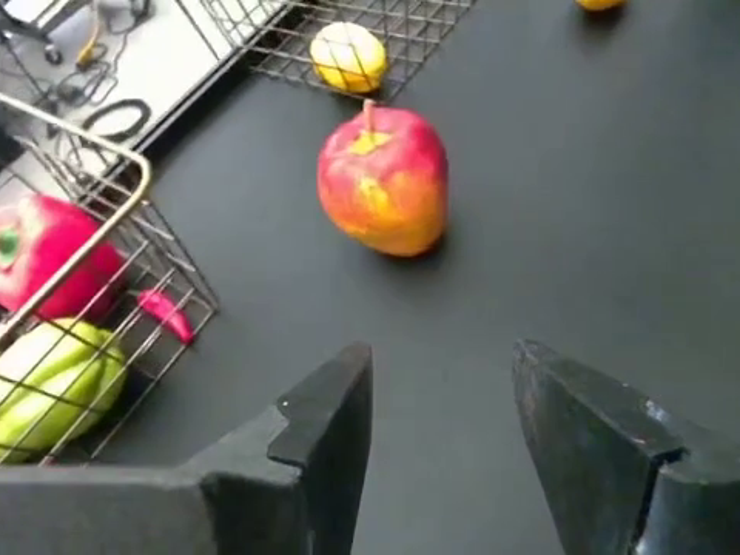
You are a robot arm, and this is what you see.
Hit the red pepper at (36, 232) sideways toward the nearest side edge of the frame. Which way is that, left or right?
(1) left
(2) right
1
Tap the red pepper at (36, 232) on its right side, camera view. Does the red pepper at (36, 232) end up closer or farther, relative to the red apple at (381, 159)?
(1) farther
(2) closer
1
